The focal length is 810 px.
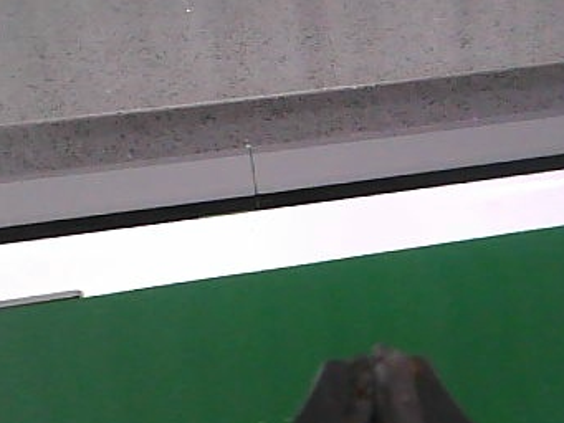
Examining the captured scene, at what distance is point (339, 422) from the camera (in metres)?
0.096

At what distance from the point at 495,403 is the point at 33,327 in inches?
9.35

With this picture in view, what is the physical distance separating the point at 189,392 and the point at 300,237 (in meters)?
0.228

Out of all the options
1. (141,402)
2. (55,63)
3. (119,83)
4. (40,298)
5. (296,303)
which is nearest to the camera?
(141,402)

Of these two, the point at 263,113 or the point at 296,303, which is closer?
the point at 296,303

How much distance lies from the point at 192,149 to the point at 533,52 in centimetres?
26.1

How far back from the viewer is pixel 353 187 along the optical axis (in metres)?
0.633

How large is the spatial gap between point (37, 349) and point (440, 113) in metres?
0.325

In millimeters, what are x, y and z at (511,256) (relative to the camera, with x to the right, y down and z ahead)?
(126, 25, 436)

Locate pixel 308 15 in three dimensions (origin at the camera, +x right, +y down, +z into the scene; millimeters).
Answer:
(23, -167, 695)

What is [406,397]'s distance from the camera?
10.1 centimetres

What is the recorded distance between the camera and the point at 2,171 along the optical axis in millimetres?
594

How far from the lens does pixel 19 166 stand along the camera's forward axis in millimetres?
593

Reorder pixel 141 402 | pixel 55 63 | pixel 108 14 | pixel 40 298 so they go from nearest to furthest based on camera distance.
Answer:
pixel 141 402 → pixel 40 298 → pixel 55 63 → pixel 108 14

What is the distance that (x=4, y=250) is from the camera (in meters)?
0.622

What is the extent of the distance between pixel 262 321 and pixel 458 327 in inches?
3.96

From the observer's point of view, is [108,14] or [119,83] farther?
[108,14]

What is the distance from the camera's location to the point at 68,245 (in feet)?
2.025

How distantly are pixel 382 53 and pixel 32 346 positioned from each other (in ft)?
1.095

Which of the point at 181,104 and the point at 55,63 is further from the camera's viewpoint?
the point at 55,63

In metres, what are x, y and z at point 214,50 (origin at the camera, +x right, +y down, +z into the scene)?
(-0.052, -0.126, 0.649)

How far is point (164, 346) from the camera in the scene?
1.354 ft

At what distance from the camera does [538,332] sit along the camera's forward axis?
1.262ft
